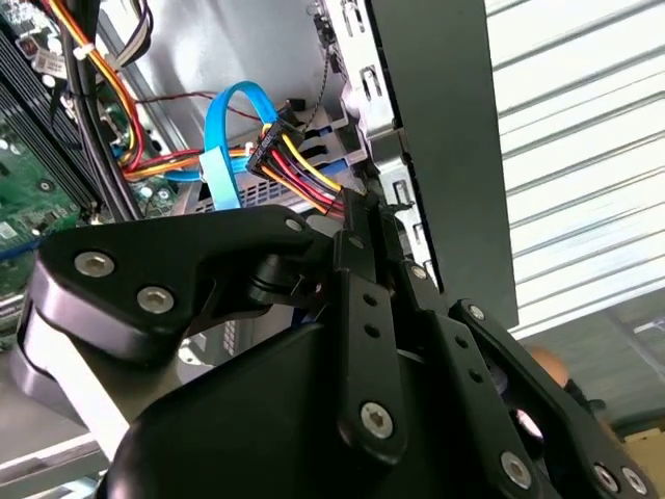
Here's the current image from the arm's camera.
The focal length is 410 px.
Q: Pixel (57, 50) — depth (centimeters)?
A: 24.6 cm.
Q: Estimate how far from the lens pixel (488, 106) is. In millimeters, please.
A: 151 mm.
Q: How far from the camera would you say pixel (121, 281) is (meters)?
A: 0.069 m.
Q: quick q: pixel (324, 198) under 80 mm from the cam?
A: No.
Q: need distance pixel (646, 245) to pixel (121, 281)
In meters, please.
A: 0.531 m.
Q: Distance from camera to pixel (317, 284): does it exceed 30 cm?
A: No.
